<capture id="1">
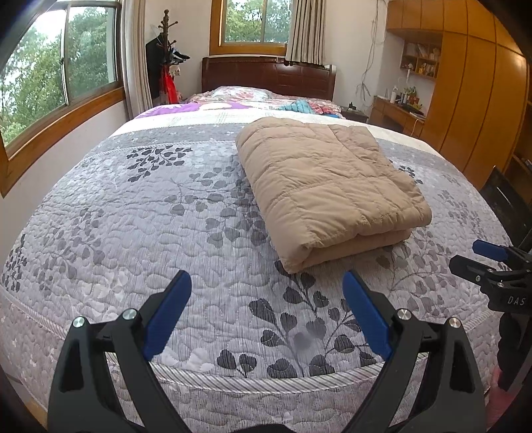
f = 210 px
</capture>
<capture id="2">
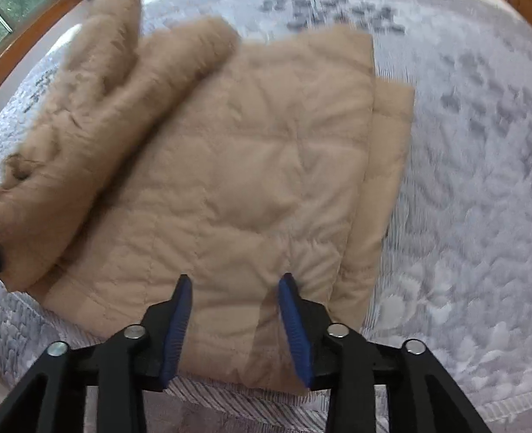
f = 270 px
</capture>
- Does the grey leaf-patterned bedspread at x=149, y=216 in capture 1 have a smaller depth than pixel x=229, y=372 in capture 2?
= No.
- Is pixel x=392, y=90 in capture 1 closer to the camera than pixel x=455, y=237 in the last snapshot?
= No.
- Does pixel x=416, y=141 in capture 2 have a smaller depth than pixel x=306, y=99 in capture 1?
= Yes.
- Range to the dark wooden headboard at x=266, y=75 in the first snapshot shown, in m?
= 2.25
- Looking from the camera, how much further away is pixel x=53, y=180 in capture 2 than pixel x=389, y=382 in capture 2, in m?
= 0.05
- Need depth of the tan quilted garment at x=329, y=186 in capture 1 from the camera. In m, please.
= 0.23
